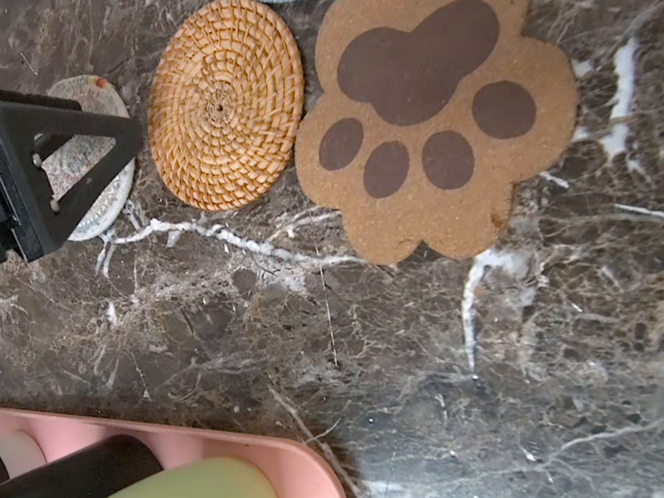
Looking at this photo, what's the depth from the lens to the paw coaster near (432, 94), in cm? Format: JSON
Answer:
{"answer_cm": 21}
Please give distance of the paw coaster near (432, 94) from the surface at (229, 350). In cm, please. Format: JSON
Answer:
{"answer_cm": 16}
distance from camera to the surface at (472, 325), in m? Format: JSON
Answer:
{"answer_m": 0.20}
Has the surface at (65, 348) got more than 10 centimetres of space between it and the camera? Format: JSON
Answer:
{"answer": true}
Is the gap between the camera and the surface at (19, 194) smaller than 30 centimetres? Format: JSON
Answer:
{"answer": true}
